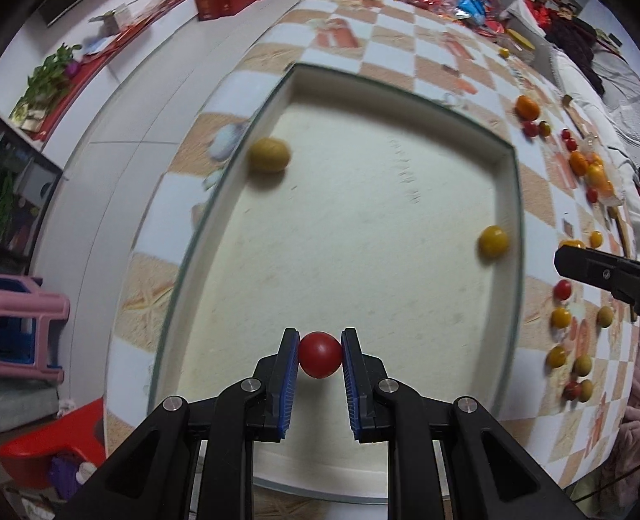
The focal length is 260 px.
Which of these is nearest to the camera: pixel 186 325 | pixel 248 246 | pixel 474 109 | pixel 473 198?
pixel 186 325

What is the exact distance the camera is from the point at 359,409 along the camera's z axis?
72 mm

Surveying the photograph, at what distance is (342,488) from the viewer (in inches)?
4.43

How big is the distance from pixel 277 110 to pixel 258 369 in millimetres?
183

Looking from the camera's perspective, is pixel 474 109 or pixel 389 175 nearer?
pixel 389 175

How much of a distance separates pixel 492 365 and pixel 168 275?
233 mm

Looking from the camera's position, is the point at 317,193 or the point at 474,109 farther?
the point at 474,109

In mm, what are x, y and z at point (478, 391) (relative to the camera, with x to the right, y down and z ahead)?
(115, 94, 143)

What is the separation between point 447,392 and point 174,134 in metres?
1.127

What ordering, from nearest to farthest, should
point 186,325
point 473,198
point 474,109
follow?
point 186,325, point 473,198, point 474,109

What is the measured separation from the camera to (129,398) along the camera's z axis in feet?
0.430

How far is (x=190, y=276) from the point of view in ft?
0.441

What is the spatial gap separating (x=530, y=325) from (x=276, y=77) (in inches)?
12.97

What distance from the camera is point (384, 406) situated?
71mm

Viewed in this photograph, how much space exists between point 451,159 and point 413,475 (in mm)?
226

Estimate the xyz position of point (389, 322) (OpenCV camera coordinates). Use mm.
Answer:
(45, 39, 158)

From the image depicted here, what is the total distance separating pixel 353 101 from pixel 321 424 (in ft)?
0.825

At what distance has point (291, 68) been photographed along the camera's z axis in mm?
168

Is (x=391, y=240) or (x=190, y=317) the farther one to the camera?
(x=391, y=240)

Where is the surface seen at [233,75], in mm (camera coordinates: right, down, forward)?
(-86, -186, 200)

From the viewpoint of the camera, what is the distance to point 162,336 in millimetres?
117

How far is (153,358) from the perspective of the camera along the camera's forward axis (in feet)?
0.461

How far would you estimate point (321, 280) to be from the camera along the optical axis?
161 millimetres
